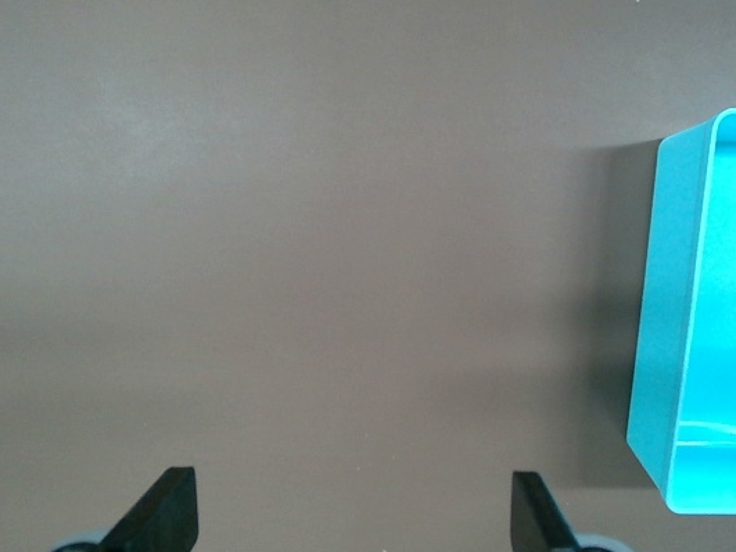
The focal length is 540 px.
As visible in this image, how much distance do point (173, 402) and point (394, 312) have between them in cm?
23.5

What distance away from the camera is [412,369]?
20.37 inches

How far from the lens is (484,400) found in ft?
1.702

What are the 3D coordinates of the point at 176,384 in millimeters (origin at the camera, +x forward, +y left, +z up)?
(530, 186, -107)

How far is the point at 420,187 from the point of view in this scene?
49.3 centimetres

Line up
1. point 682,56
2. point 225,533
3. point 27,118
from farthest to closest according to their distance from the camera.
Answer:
point 225,533 → point 27,118 → point 682,56

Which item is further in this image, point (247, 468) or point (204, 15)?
point (247, 468)

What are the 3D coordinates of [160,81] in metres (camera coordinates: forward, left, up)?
(0.490, 0.185, 0.174)

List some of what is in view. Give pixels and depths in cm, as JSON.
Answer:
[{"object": "tray", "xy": [663, 315], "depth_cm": 45.2}]

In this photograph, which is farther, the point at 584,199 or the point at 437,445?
the point at 437,445

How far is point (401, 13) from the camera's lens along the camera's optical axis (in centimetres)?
47.2

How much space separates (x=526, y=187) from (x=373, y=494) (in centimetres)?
33.7

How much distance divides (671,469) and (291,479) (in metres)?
0.350

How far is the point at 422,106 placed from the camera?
18.99 inches

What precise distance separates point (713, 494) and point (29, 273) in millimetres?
646

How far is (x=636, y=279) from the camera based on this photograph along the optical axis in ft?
1.626

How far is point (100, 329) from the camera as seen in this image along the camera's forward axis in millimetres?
526

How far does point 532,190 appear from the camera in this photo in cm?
48.8
